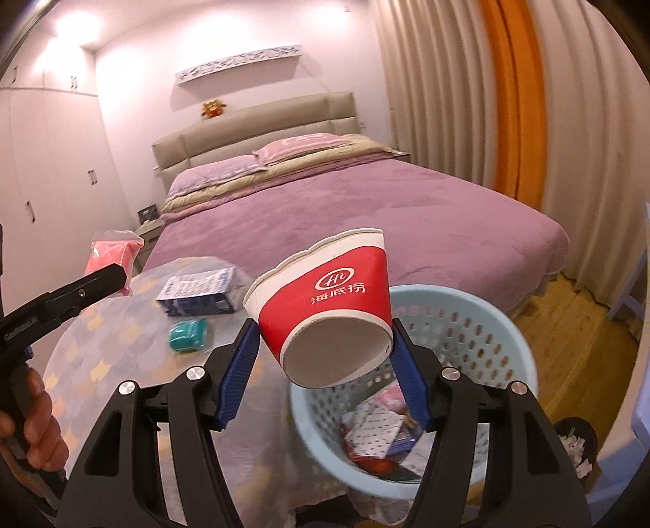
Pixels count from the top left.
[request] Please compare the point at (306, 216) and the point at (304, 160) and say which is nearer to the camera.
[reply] point at (306, 216)
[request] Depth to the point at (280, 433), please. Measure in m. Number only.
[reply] 0.191
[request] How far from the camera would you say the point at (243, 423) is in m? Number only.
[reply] 0.193
